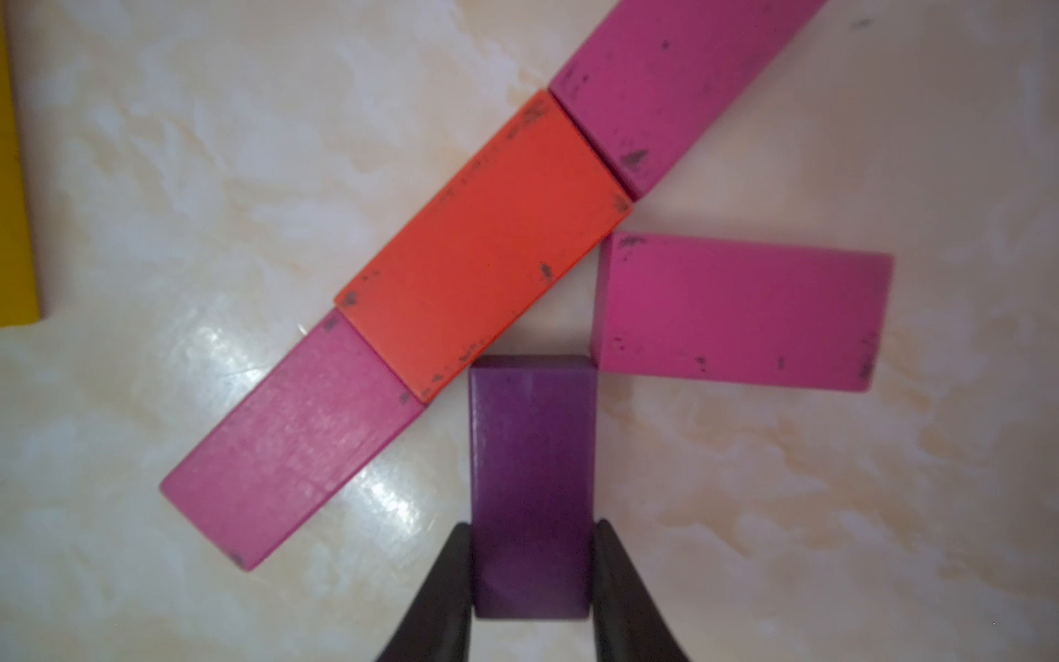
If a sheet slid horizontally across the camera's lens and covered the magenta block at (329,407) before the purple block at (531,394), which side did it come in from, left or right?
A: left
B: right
A
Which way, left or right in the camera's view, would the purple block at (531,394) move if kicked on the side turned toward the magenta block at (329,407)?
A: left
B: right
B
